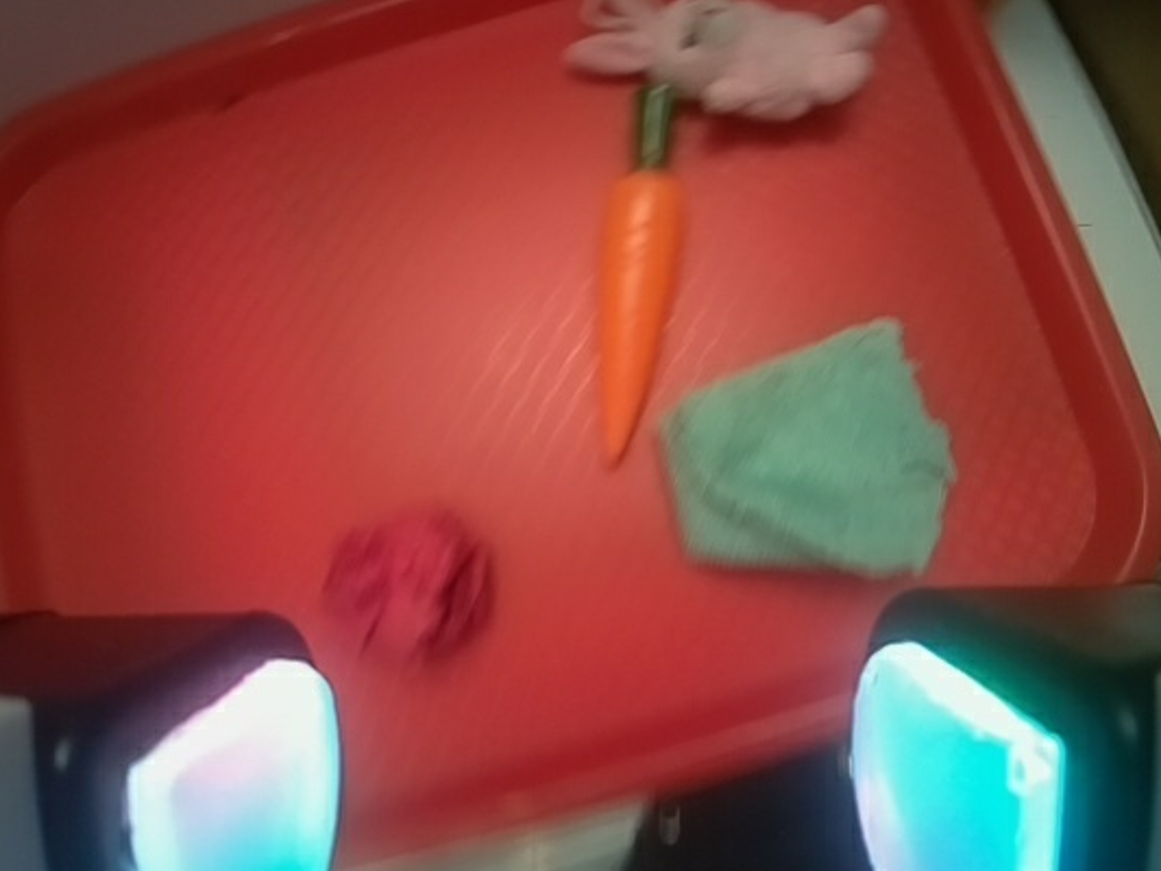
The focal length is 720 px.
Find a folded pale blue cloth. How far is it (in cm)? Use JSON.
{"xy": [811, 451], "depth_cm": 23.4}
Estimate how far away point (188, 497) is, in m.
0.26
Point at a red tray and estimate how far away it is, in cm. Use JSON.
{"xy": [260, 295], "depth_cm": 26.8}
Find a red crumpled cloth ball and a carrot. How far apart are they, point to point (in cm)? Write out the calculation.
Red crumpled cloth ball: pixel (410, 584), depth ≈ 21.7 cm
Carrot: pixel (641, 277), depth ≈ 24.3 cm
Gap in the image plane ≈ 12.1 cm
Depth gap = 24.3 - 21.7 = 2.6 cm
Total distance = √(gap in the image plane² + depth gap²) = √(12.1² + 2.6²) = 12.4 cm
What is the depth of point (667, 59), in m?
0.25
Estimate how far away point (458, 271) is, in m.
0.27
